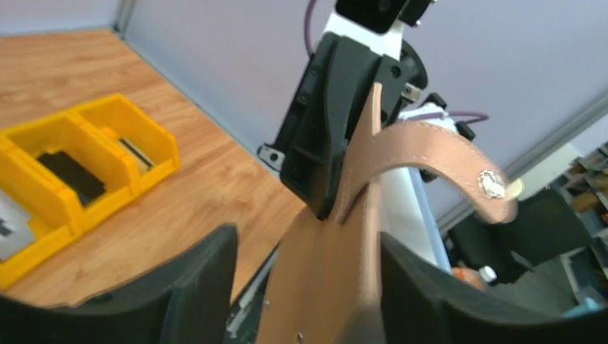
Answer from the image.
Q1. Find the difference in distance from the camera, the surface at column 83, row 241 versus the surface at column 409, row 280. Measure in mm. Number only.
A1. 465

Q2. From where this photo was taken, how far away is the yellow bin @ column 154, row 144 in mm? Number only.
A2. 718

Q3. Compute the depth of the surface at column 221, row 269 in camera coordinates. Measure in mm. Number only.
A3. 111

